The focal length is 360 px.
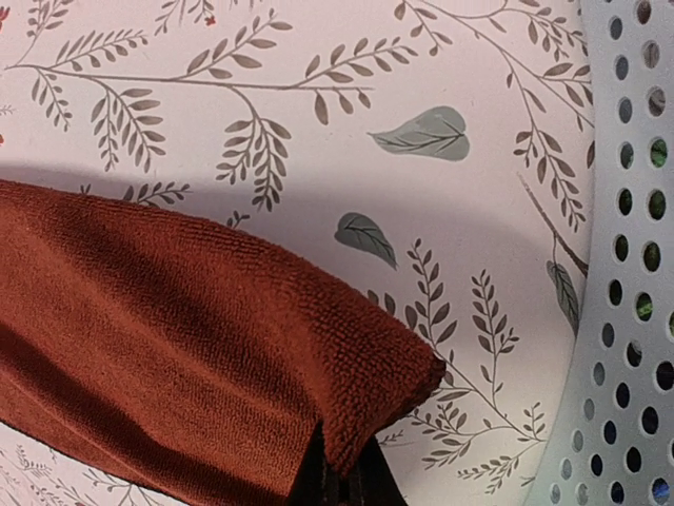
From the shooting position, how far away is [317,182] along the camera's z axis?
11.2 centimetres

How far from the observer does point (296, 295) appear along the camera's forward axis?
0.090 metres

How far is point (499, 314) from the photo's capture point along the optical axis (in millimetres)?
119

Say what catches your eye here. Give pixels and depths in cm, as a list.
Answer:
- reddish-brown towel (158, 327): 10.2 cm

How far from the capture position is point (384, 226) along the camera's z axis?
11.4cm

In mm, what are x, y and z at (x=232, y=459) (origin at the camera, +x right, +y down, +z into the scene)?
(-40, 79, 116)

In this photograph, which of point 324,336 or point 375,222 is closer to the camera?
point 324,336

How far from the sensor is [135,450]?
0.115 meters

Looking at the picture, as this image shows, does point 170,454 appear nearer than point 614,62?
No

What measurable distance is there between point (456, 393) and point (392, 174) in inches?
3.32

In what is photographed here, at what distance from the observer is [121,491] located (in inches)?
5.44

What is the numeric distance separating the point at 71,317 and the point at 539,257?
174 millimetres

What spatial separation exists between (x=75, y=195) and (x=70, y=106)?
4.0 centimetres

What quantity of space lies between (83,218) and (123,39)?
0.069 meters

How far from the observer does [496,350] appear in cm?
12.1

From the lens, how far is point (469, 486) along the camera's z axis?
0.134m

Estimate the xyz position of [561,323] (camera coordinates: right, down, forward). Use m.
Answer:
(0.087, 0.028, 0.119)
